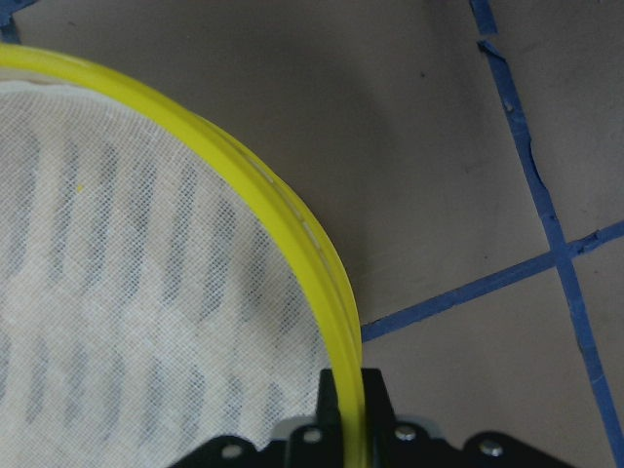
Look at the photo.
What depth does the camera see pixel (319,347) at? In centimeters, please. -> About 16.4 cm from the camera.
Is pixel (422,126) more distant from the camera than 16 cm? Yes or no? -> yes
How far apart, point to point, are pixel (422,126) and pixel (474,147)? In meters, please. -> Roughly 0.033 m in a straight line.
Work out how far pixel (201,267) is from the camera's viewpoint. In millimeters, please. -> Roughly 163 mm.
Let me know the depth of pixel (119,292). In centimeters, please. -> 16.6 cm.
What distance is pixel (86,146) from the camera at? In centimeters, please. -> Somewhere near 15.5 cm.
